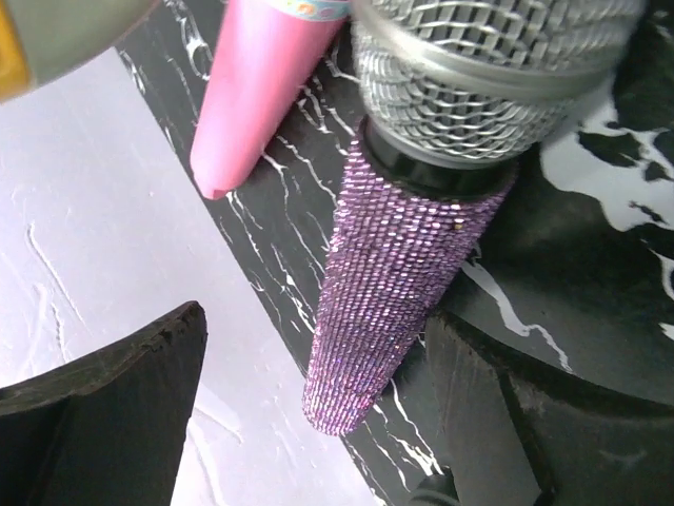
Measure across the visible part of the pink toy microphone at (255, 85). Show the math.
Real span ≈ 3.1 cm
Endpoints: (213, 59), (289, 107)
Span in the image = √((289 - 213)² + (107 - 59)²) = 90 px
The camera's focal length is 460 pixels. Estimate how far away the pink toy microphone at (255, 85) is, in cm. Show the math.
Distance from the camera = focal length · real span / span in the image = 460 · 3.1 / 90 = 15.8 cm
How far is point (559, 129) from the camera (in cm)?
10.9
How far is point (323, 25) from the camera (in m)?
0.124
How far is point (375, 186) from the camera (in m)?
0.106
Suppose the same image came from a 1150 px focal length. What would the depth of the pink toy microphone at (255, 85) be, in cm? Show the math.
Distance from the camera = focal length · real span / span in the image = 1150 · 3.1 / 90 = 39.6 cm
